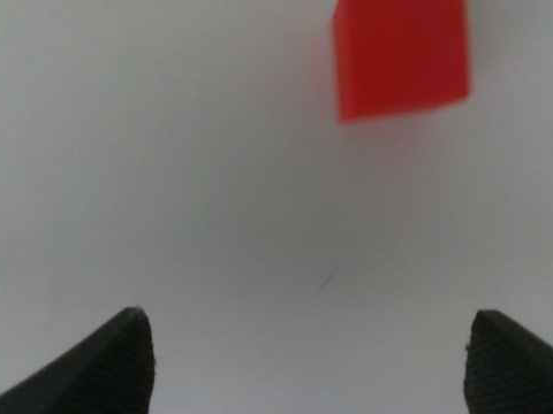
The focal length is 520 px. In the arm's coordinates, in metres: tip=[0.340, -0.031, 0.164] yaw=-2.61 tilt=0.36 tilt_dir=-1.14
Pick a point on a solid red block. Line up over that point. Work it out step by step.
Solid red block: pixel (400, 36)
Where the gripper would land: (284, 274)
Gap right in the picture ≈ 0.044 m
Gap up in the picture ≈ 0.101 m
Picture right, in the arm's axes = (cos(yaw), sin(yaw)) = (cos(-2.61), sin(-2.61)) = (-0.862, -0.507)
Picture up, in the arm's axes = (-sin(yaw), cos(yaw)) = (0.507, -0.862)
Move = gap right × picture right + gap up × picture up = 0.044 × (-0.862, -0.507) + 0.101 × (0.507, -0.862) = (0.013, -0.109) m
Goal = tip + move = (0.340, -0.031) + (0.013, -0.109) = (0.353, -0.140) m
Length of the move = √(0.013² + (-0.109)²) = 0.110 m
Lined up already (within 0.02 m)? 0.110 ≥ 0.02, so no
